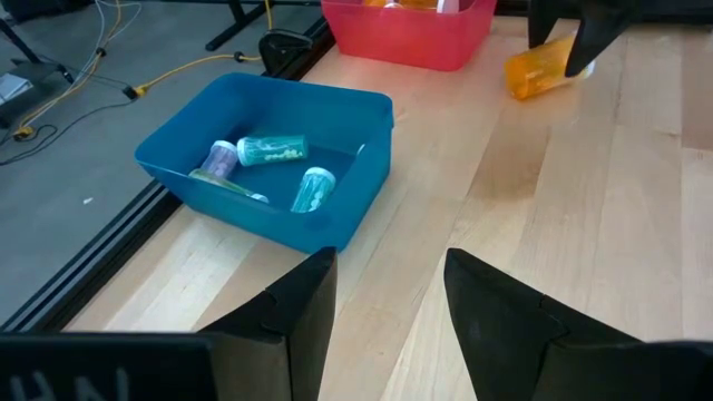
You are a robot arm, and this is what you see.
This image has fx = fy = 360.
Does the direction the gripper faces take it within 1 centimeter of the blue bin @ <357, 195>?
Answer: No
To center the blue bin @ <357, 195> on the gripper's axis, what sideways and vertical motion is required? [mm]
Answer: It's 13 millimeters left and 29 millimeters down.
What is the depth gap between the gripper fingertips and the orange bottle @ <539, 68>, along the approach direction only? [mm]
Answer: Approximately 264 millimeters.
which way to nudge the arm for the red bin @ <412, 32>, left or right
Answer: Pretty sure it's right.
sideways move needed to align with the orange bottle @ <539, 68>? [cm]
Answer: Just about 15.8 centimeters right.
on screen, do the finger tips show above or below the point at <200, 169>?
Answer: In the photo, the finger tips are below the point at <200, 169>.
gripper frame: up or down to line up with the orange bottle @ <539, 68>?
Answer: Shift up.
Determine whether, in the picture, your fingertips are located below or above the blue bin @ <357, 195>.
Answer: The fingertips appear below the blue bin @ <357, 195> in the picture.
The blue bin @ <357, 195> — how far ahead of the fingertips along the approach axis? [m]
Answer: 0.154 meters or so.
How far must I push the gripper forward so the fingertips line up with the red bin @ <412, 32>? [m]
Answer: Close to 0.342 meters.
